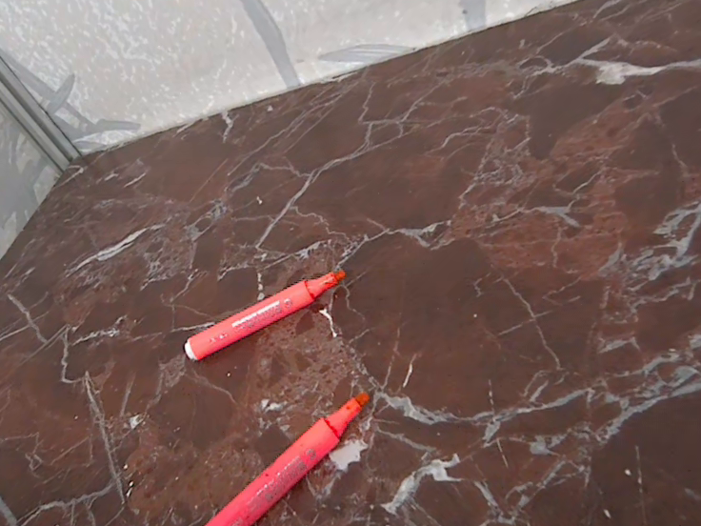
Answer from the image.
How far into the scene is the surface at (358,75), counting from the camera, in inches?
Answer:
24.0 inches.
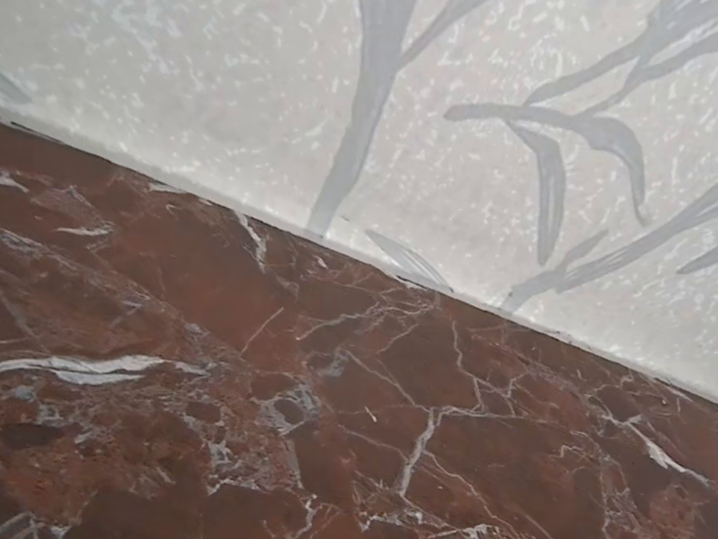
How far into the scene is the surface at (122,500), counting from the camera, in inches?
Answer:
12.1 inches.
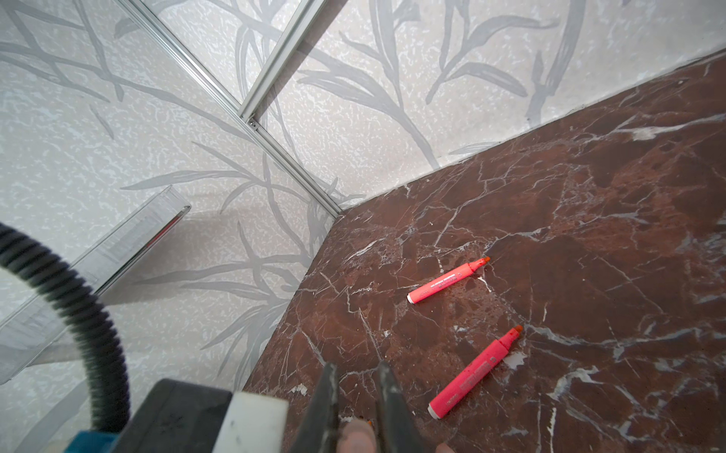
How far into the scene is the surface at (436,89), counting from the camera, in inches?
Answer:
19.5 inches.
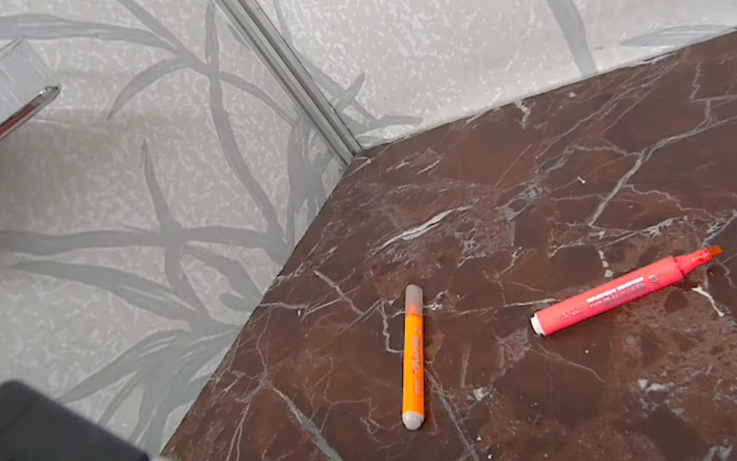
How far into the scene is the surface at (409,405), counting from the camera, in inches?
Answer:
16.4 inches.
